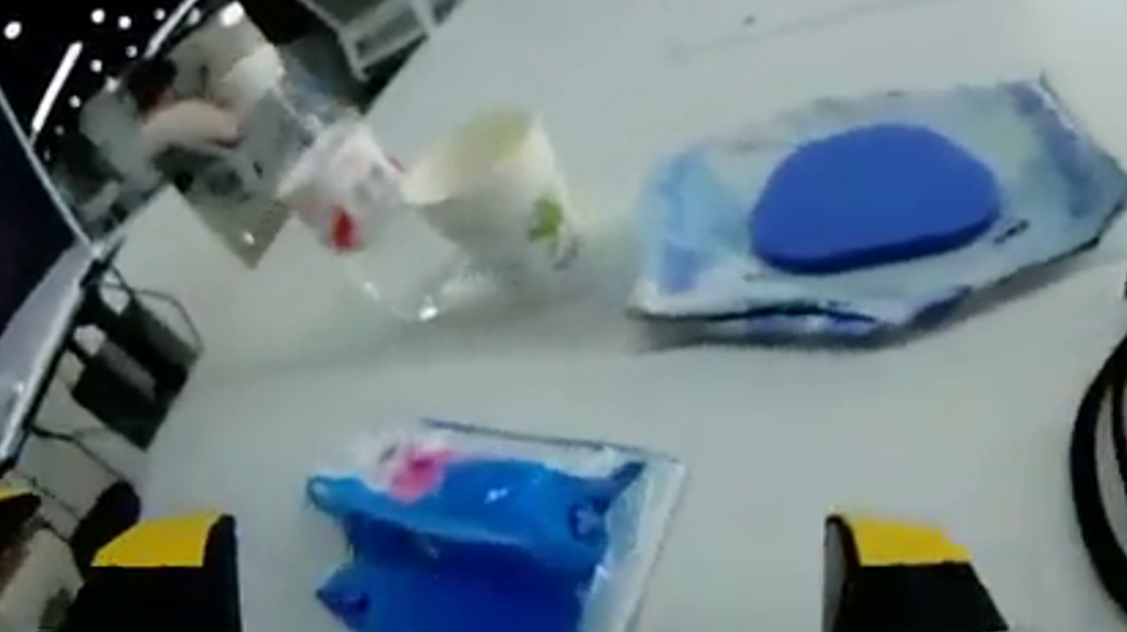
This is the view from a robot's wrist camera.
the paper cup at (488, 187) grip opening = 6.1 cm
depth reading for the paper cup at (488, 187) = 24.2 cm
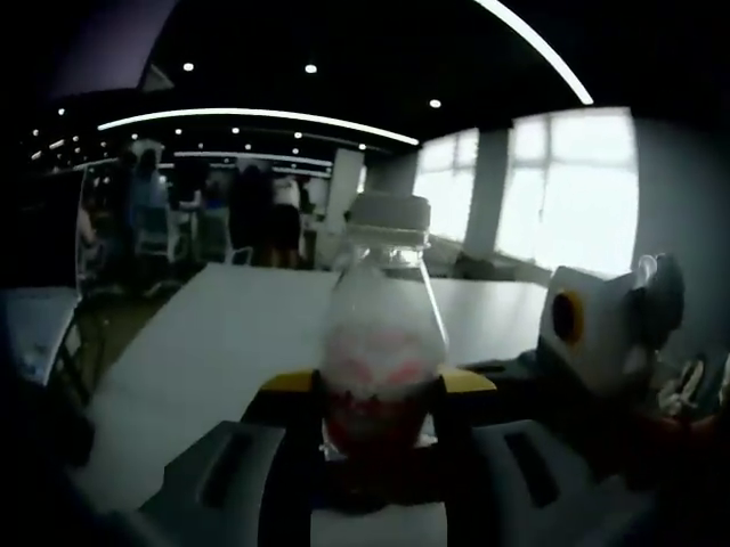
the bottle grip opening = 4.9 cm
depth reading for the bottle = 8.5 cm
